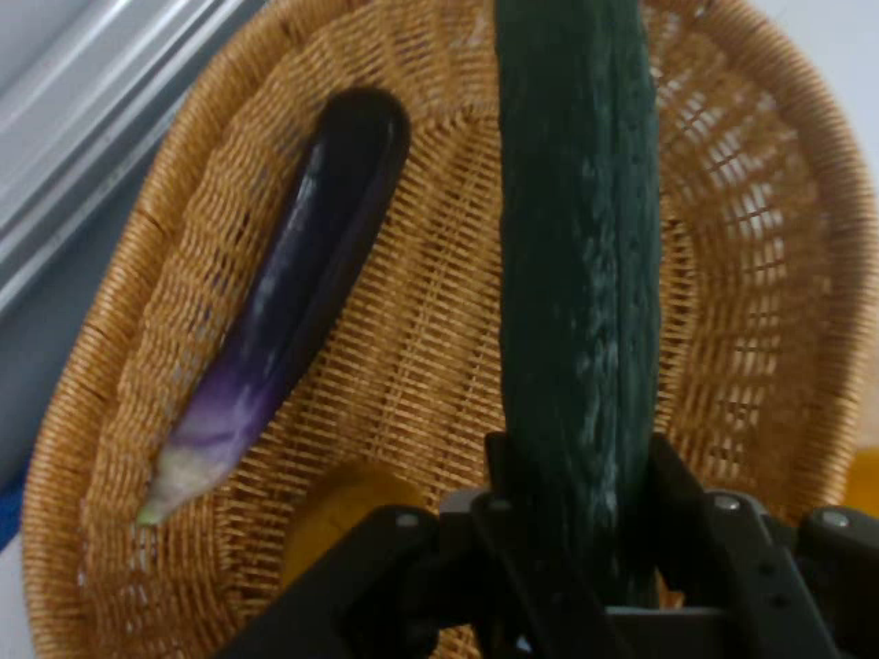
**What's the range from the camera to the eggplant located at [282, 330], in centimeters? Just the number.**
34.5

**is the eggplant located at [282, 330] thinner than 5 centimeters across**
Yes

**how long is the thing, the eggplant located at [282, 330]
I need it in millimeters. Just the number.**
191

